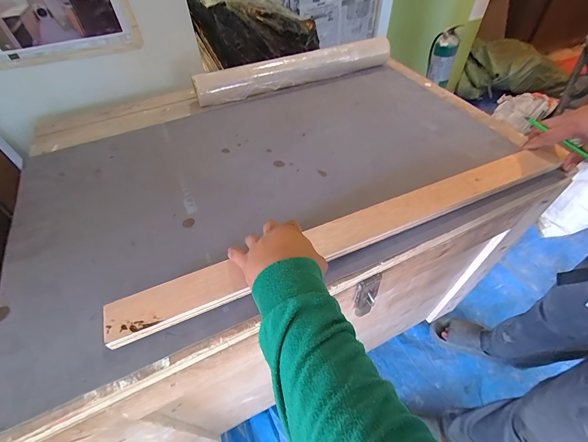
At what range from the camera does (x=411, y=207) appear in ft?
1.493

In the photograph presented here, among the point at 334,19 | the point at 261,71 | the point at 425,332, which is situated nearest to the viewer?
the point at 261,71

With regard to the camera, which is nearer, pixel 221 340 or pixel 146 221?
pixel 221 340

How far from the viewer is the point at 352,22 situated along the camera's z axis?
2377 mm

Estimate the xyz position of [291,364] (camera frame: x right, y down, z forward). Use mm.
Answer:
(-1, 101, 208)

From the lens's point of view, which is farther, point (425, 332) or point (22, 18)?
point (425, 332)

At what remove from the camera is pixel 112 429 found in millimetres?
397

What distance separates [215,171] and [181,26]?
22.69 inches

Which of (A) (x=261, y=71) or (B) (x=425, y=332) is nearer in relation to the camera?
(A) (x=261, y=71)

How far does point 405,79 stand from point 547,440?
0.811m

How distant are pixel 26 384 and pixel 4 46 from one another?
2.334 ft

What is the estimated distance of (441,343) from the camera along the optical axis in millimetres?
1073

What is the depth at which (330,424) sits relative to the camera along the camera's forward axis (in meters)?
0.171

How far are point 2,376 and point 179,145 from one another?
1.492 feet

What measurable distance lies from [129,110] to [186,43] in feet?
1.193

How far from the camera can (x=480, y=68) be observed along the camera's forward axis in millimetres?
2149

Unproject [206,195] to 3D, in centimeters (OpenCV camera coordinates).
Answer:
(-15.5, -4.5, 52.0)

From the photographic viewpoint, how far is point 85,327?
378 millimetres

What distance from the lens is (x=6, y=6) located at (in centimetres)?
59.8

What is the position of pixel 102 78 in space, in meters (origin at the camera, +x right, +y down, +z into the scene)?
(-0.540, -0.399, 0.826)

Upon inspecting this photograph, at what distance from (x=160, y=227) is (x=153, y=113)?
0.366 m

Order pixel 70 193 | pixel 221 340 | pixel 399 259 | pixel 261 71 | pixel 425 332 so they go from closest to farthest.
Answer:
pixel 221 340 < pixel 399 259 < pixel 70 193 < pixel 261 71 < pixel 425 332

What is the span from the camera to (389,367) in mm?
1034
